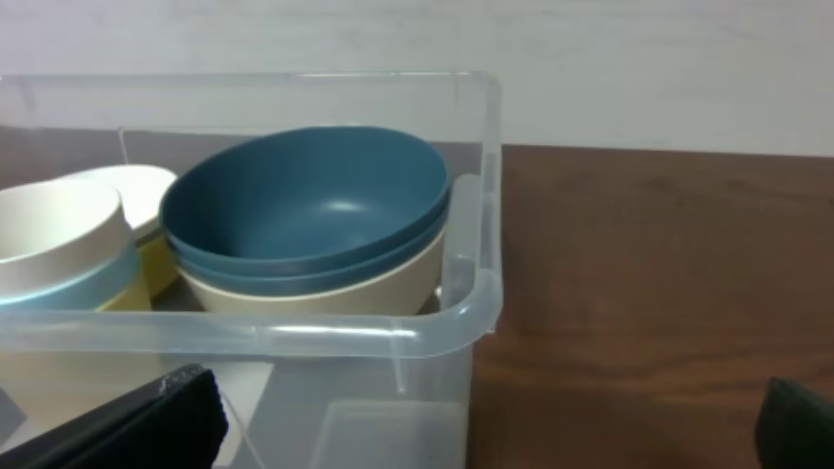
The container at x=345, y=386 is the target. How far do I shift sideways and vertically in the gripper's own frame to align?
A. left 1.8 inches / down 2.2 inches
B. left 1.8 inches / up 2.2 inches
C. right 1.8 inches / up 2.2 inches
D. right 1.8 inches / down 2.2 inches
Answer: A
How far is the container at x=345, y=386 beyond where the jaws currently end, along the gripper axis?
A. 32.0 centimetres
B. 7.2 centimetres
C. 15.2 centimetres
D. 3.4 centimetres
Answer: B
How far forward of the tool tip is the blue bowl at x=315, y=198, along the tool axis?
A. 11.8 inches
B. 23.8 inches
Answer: A
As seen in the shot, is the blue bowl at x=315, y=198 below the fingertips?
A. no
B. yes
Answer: A
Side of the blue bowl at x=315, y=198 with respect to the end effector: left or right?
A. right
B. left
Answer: B
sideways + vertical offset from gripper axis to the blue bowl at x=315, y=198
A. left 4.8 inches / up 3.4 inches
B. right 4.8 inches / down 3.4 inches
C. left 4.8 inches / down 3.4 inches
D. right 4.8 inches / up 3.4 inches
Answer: C
